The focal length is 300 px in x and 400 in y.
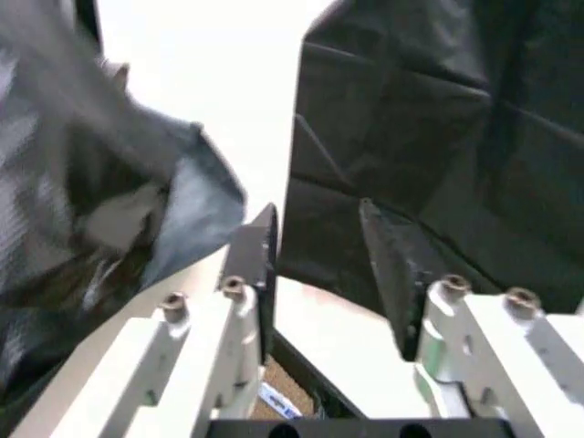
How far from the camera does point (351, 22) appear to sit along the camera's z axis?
287mm
